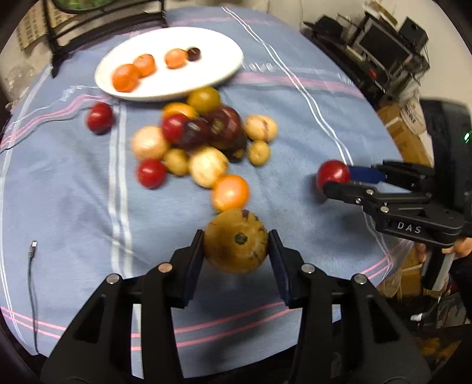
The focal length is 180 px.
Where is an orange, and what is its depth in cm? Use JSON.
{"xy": [230, 188], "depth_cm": 16.1}
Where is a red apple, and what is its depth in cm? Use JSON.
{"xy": [100, 119], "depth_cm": 16.8}
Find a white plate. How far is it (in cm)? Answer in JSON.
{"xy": [221, 56], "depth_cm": 26.7}
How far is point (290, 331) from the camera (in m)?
0.138
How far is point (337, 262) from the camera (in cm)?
17.7
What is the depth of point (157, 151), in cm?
17.5
